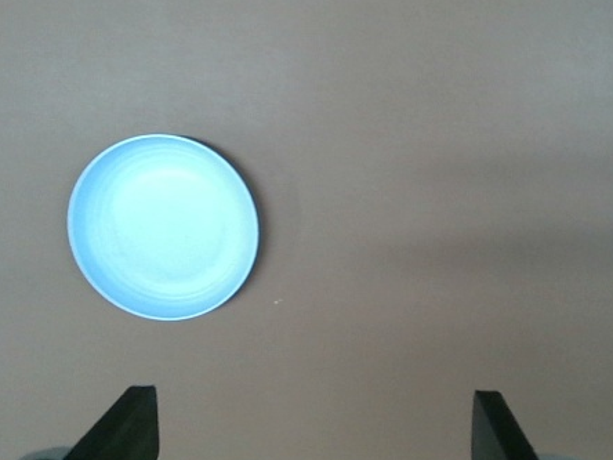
### Looking at the blue plate, how wide is it?
20 centimeters

### Say the depth of the blue plate.
58 centimeters

